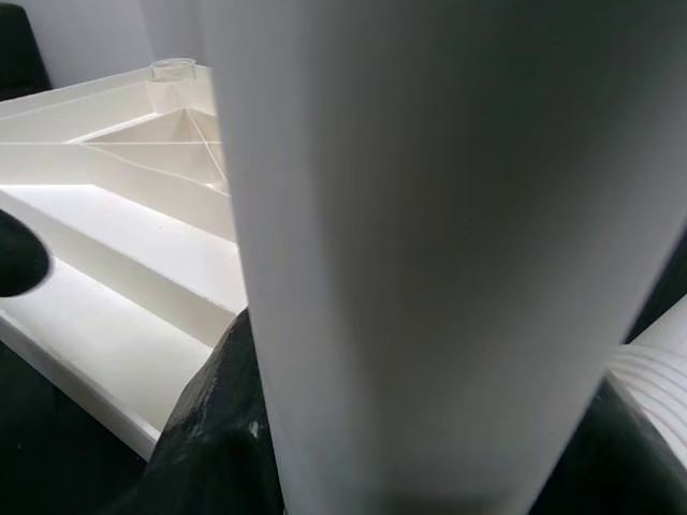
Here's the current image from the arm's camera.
From this vantage point, how far off is the spot at pixel (628,115)?
Answer: 44 mm.
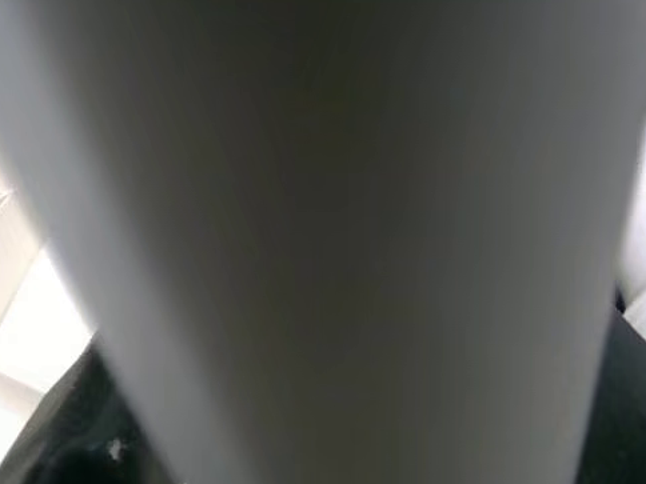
From this vantage point, how far off is the spot at pixel (362,2)?
Answer: 44 mm.
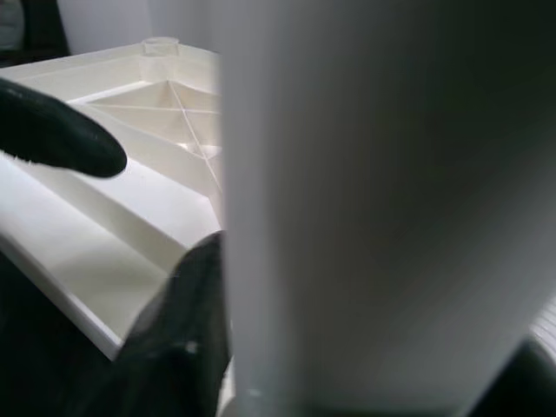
From this vantage point, how far off is the spot at pixel (148,317)?
Answer: 64 mm.
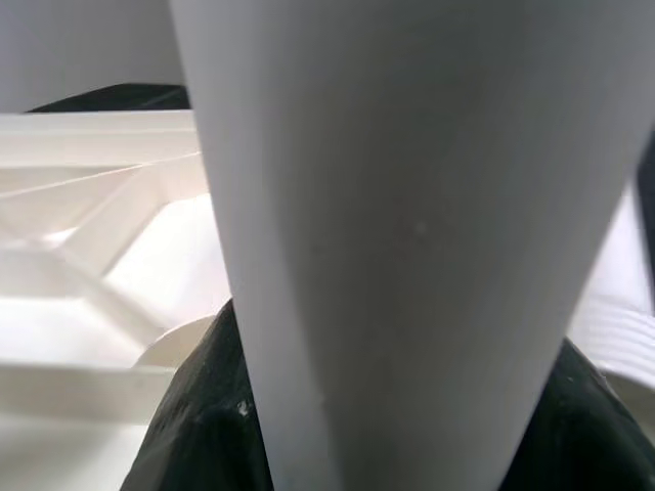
From this vantage point, how far off is the spot at pixel (379,166)?
Answer: 45 mm.
